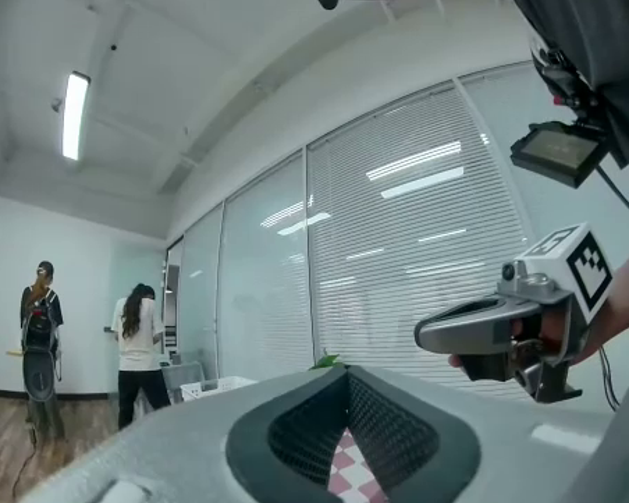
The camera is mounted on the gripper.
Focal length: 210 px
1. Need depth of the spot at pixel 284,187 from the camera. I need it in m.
The spot at pixel 284,187 has a depth from the camera of 1.600 meters.
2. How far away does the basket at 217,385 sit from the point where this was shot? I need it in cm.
From the lens, the basket at 217,385 is about 79.7 centimeters away.
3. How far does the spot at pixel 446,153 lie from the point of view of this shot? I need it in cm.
The spot at pixel 446,153 lies at roughly 89.5 centimeters from the camera.
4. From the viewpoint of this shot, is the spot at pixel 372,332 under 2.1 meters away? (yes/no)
Yes
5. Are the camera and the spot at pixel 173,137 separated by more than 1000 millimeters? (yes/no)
Yes
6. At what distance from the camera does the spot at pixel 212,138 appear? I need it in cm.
Seen from the camera, the spot at pixel 212,138 lies at a depth of 277.9 centimeters.
